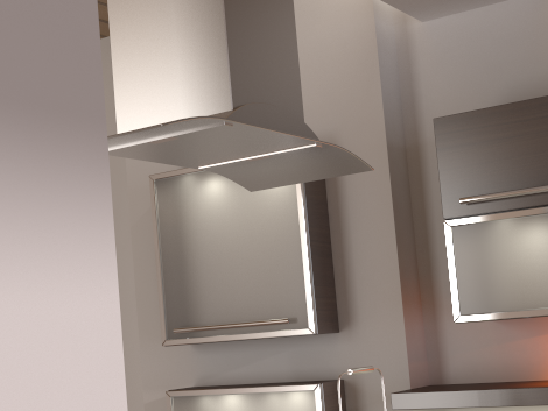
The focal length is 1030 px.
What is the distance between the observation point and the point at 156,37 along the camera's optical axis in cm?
182

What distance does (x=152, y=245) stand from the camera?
3.77 meters

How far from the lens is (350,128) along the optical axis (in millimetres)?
3388

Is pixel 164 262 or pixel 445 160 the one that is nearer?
pixel 445 160

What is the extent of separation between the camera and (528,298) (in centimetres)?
290

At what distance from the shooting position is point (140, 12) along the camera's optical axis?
1.85m

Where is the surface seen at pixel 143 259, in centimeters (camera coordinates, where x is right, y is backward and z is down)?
(-48, -378, 20)

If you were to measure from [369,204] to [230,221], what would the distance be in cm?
45

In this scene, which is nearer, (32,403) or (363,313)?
(32,403)

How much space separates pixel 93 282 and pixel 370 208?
7.05 ft

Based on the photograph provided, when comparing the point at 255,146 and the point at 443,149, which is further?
the point at 443,149

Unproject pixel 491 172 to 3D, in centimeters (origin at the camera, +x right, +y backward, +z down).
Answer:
(61, -297, -9)

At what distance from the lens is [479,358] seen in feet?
10.7

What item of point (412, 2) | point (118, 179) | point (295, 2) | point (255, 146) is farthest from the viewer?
point (118, 179)

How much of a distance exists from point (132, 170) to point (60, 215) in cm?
264

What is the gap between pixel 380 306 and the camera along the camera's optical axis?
3292 mm

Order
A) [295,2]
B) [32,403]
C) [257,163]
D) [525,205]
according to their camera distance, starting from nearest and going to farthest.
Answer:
[32,403], [257,163], [525,205], [295,2]

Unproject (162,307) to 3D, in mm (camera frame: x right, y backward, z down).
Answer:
(-382, -3523, 352)

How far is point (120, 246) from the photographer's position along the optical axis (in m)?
4.04

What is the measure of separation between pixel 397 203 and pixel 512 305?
564 millimetres

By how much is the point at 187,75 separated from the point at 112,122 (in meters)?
2.37

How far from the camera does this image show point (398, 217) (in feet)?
10.9

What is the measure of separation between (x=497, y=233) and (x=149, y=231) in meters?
1.36
